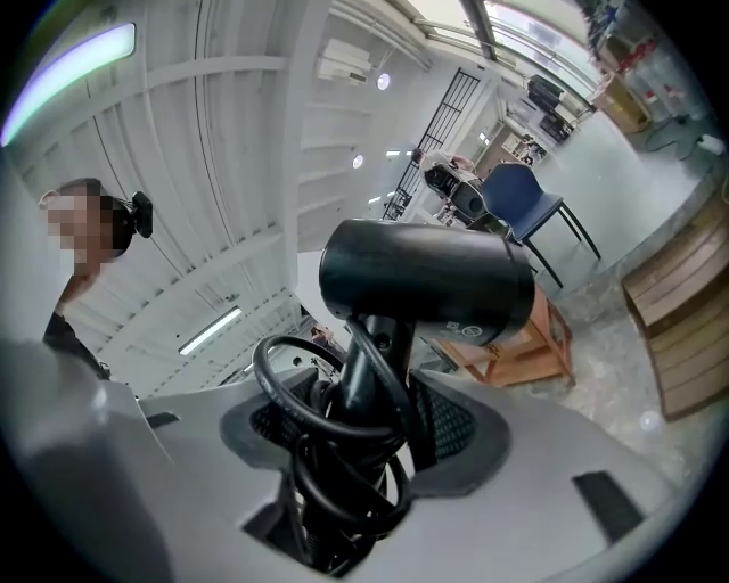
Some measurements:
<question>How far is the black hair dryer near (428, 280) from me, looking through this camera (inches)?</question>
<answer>3.9 in.</answer>
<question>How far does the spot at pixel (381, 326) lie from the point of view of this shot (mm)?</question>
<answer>105 mm.</answer>
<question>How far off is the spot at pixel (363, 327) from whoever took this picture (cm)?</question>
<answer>10.5 cm.</answer>
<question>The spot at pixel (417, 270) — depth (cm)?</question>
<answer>9.9 cm.</answer>
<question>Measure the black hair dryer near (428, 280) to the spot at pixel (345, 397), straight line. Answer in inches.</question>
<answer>3.5 in.</answer>
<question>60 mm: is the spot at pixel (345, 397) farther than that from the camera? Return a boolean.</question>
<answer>True</answer>
